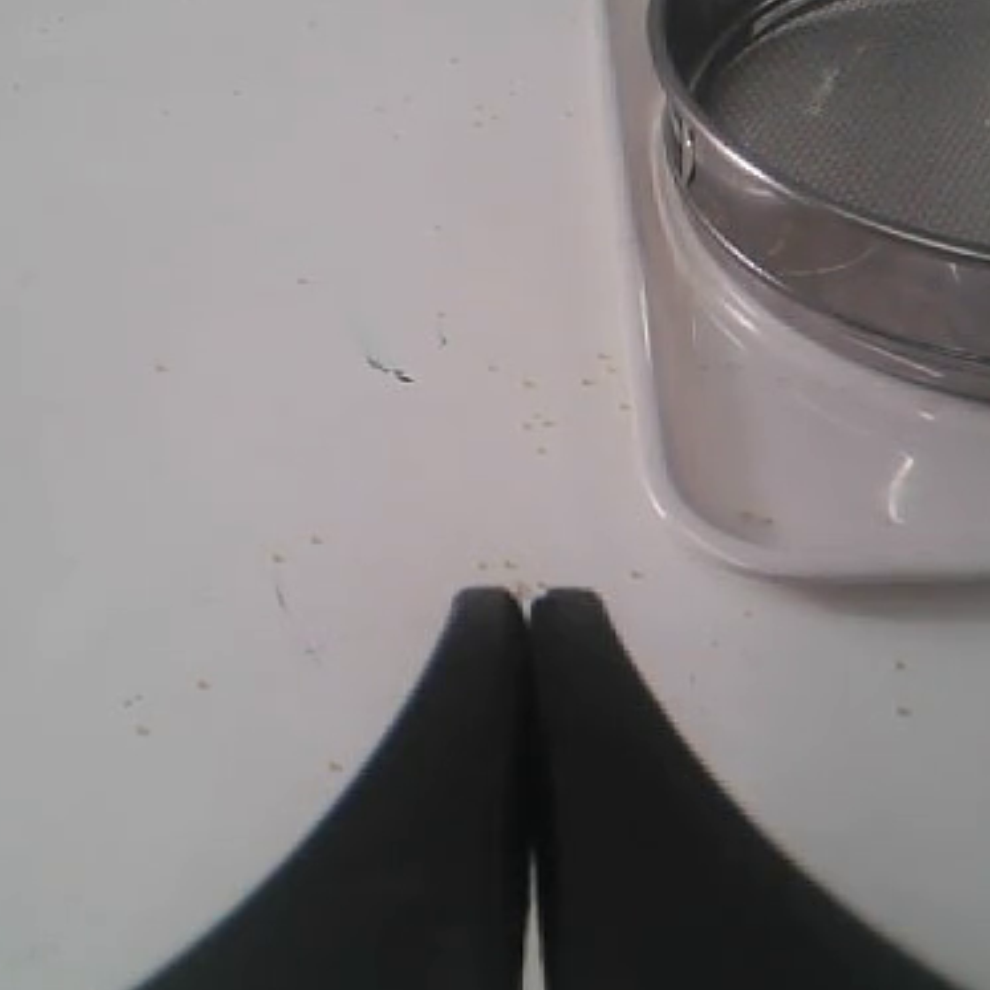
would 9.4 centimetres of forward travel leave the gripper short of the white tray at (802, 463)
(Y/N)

Y

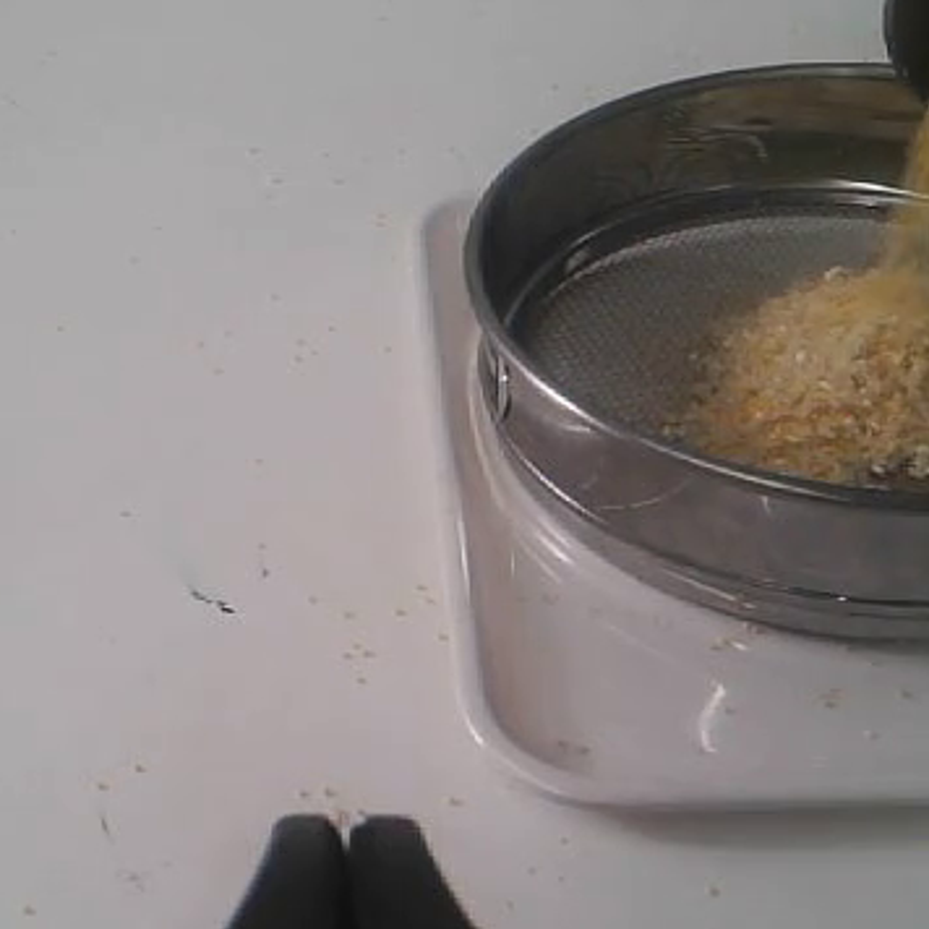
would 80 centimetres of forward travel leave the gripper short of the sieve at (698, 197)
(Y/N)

N

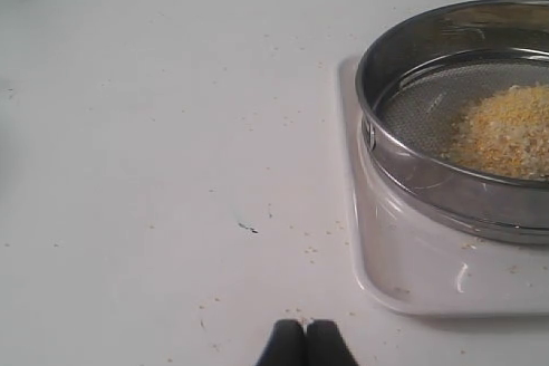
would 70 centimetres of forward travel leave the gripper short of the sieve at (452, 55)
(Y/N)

N

